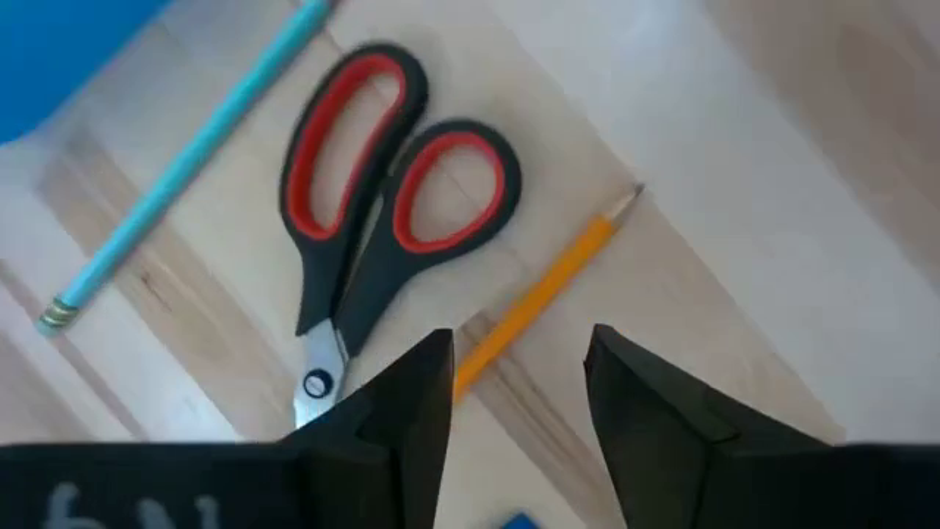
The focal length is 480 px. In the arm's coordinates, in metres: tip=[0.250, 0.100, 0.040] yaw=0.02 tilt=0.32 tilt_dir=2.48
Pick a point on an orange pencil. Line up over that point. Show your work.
Orange pencil: pixel (544, 290)
Going straight down, the gripper lands at: (541, 303)
Offset right in the image ≈ 0.001 m
Offset up in the image ≈ 0.005 m
Image right, in the arm's axes = (cos(yaw), sin(yaw)) = (cos(0.02), sin(0.02)) = (1.000, 0.020)
Image up, in the arm's axes = (-sin(yaw), cos(yaw)) = (-0.020, 1.000)
Move = offset right × image right + offset up × image up = 0.001 × (1.000, 0.020) + 0.005 × (-0.020, 1.000) = (0.001, 0.005) m
Goal = tip + move = (0.250, 0.100) + (0.001, 0.005) = (0.251, 0.105) m
Distance to move = √(0.001² + 0.005²) = 0.005 m
Already lined up (within 0.02 m)? 0.005 < 0.02, so yes
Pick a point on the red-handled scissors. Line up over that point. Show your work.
Red-handled scissors: pixel (382, 191)
Going straight down, the gripper lands at: (541, 303)
Offset right in the image ≈ -0.052 m
Offset up in the image ≈ 0.035 m
Image right, in the arm's axes = (cos(yaw), sin(yaw)) = (cos(0.02), sin(0.02)) = (1.000, 0.020)
Image up, in the arm's axes = (-sin(yaw), cos(yaw)) = (-0.020, 1.000)
Move = offset right × image right + offset up × image up = -0.052 × (1.000, 0.020) + 0.035 × (-0.020, 1.000) = (-0.053, 0.034) m
Goal = tip + move = (0.250, 0.100) + (-0.053, 0.034) = (0.197, 0.134) m
Distance to move = √((-0.053)² + 0.034²) = 0.063 m
Already lined up (within 0.02 m)? 0.063 ≥ 0.02, so no
